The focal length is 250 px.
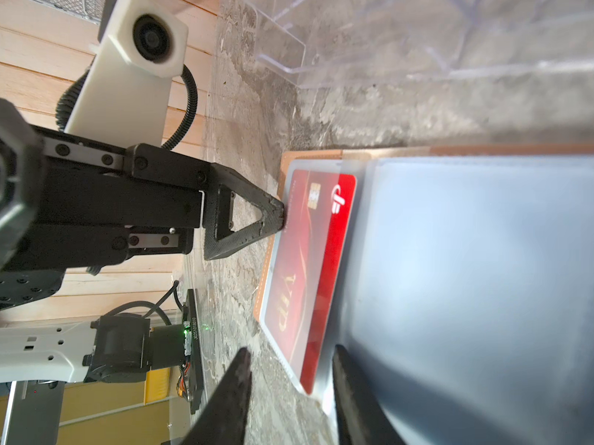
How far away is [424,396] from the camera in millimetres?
73

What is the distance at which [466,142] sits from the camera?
0.068 meters

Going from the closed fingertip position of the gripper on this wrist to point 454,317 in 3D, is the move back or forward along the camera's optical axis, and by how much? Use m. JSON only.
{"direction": "back", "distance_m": 0.028}

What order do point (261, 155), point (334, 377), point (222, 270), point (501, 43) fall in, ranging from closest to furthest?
1. point (501, 43)
2. point (334, 377)
3. point (261, 155)
4. point (222, 270)

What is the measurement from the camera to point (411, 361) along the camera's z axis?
77mm

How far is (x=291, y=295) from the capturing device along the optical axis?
12.7cm

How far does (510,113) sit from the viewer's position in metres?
0.059

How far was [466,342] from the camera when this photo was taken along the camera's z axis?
0.214 ft

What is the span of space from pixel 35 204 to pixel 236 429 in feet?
0.269

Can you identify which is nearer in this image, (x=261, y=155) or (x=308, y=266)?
(x=308, y=266)

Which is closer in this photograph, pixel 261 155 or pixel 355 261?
pixel 355 261

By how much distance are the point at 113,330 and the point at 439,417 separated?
427 mm

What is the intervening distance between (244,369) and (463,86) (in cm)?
10.2

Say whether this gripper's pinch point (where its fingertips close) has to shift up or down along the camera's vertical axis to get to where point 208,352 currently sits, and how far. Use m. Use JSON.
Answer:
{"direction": "down", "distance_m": 0.116}

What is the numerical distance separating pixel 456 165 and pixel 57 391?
1.182m

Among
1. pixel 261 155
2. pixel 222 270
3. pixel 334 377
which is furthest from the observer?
pixel 222 270

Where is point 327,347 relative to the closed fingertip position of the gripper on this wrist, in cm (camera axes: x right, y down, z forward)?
(1.3, 0.0, 1.0)

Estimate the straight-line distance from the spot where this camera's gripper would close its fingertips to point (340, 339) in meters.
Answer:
0.021

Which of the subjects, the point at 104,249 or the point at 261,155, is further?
the point at 261,155

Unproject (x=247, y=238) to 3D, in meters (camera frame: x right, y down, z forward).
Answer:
(-0.030, 0.009, 0.147)

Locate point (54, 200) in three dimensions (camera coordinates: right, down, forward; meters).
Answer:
(-0.111, -0.009, 0.112)

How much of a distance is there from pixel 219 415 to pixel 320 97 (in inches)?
5.22

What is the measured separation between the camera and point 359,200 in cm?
9.7

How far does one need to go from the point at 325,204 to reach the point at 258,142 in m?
0.126

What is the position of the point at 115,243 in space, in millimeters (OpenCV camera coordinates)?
(-101, 11, 137)

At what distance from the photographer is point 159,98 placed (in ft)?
0.470

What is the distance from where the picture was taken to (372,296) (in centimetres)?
9.1
